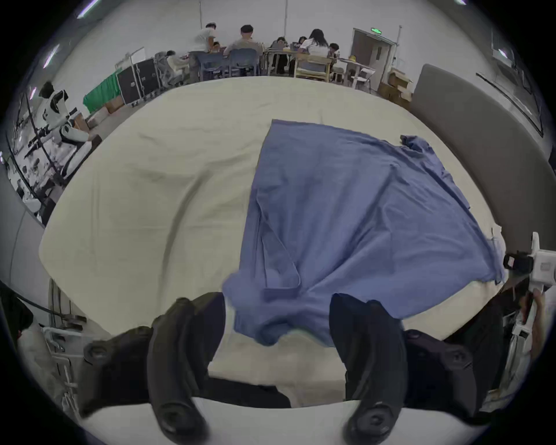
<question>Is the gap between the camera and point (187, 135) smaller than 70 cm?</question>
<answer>Yes</answer>
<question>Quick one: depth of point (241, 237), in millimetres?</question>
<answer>Point (241, 237) sits about 214 mm away.</answer>
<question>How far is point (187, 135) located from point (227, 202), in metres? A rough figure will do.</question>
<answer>Looks like 0.28 m.</answer>
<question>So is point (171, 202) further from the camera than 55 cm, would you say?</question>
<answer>No</answer>
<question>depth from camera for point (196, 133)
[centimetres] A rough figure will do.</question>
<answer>It's 35 cm away.</answer>
